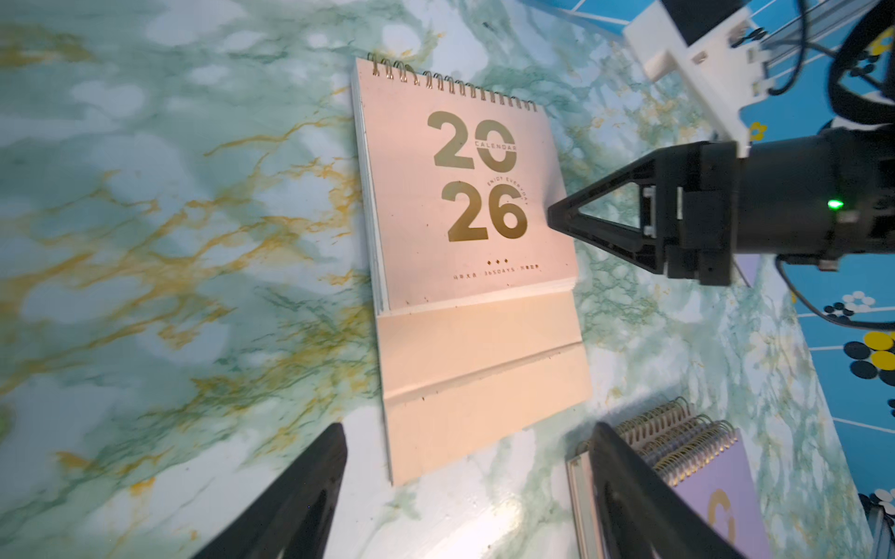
What is the full left/right, up/down, forward/back move of the jaws toward the spiral binding located at x=455, y=86? Roughly is fine. Don't use digits.
Left by zero centimetres / up by nine centimetres / forward by nineteen centimetres.

